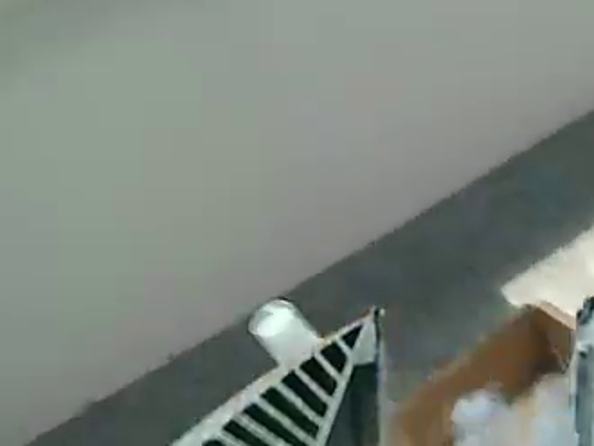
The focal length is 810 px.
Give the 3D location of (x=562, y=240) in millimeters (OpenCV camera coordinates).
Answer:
(163, 11, 487)

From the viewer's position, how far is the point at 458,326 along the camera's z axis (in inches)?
18.37

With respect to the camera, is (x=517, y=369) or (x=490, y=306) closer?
(x=517, y=369)

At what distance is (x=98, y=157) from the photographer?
18.50 inches

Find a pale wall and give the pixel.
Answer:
(278, 53)

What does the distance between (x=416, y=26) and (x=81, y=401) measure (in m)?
0.32

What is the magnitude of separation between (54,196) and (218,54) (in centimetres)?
12.0

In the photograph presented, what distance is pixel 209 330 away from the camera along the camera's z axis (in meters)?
0.55

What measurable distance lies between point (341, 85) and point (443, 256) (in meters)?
0.13

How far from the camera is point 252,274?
0.54m

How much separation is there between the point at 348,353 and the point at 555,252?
384 mm

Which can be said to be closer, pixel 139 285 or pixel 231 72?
pixel 231 72

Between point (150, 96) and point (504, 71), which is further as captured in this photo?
point (504, 71)

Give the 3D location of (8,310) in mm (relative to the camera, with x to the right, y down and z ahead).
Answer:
(-164, 50, 493)

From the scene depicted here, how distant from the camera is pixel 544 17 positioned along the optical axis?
0.53 meters

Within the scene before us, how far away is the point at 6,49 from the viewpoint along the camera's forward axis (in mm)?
427

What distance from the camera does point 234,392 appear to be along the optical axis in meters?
0.50

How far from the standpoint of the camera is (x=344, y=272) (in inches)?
21.38
